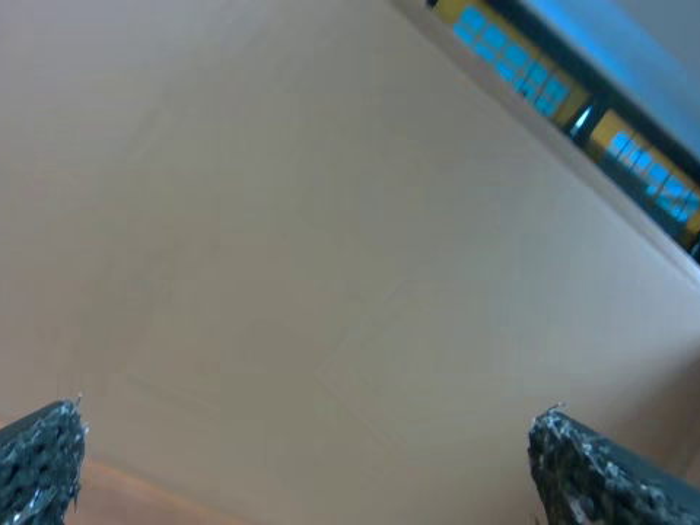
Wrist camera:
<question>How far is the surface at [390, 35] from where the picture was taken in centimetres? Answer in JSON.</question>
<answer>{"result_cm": 64}</answer>
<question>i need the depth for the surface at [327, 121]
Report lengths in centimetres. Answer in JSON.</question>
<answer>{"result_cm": 63}</answer>
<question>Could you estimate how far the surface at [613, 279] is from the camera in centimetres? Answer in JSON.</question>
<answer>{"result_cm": 84}</answer>
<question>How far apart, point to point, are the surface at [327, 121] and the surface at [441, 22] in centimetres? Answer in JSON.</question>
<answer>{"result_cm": 21}</answer>
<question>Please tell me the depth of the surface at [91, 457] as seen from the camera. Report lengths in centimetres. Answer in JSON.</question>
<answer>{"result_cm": 60}</answer>
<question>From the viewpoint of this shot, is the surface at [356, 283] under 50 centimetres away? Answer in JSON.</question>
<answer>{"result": false}</answer>
